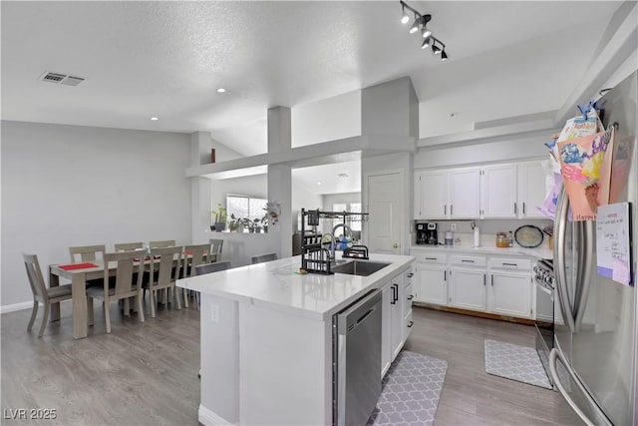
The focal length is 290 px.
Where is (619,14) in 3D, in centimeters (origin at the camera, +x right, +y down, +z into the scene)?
(282, -186, 274)

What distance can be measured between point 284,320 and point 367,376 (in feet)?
2.17

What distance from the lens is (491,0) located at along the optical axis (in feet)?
8.38

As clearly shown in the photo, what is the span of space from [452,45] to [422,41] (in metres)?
0.40

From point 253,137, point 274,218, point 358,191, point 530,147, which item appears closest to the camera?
point 530,147

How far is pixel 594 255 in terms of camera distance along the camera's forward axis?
1.14 meters

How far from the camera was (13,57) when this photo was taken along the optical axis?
9.35 feet

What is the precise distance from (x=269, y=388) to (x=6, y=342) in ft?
11.5

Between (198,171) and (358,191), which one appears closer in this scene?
(198,171)

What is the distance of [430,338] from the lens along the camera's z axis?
323cm

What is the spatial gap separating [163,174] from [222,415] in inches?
211

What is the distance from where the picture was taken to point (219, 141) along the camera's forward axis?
821cm

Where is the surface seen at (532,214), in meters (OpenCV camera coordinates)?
(2.73, 0.03, 3.73)

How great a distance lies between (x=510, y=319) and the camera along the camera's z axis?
367cm

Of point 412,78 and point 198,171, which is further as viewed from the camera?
point 198,171

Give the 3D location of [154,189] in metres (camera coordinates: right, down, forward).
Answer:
(-3.33, -0.48, 5.90)

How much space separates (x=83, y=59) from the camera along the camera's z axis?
3.03m

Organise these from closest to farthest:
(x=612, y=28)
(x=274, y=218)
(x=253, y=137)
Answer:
1. (x=612, y=28)
2. (x=274, y=218)
3. (x=253, y=137)

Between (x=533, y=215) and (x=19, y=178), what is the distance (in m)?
7.39

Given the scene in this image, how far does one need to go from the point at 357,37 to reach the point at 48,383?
4.19m

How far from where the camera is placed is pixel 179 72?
11.6 feet

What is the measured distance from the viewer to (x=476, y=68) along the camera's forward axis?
3900 millimetres

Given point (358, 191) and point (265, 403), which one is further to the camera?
point (358, 191)
